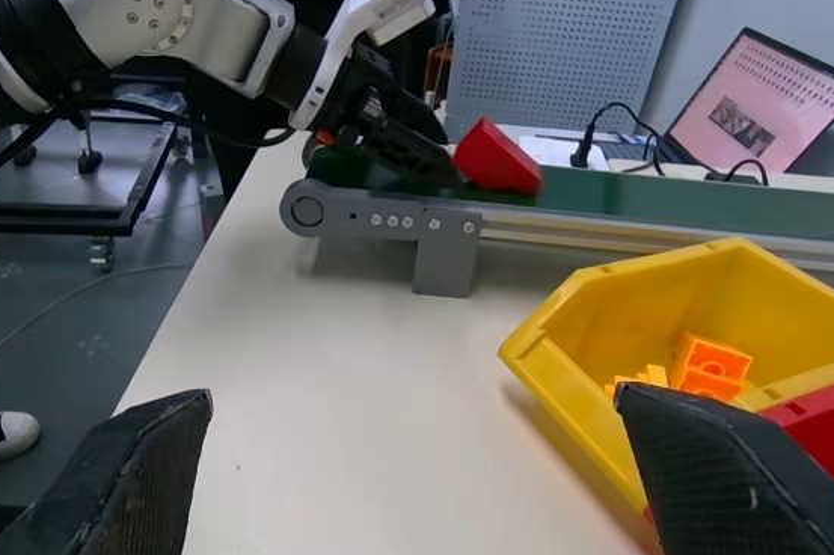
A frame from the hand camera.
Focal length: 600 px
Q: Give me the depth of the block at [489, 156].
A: 15.7 in
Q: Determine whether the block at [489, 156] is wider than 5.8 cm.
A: no
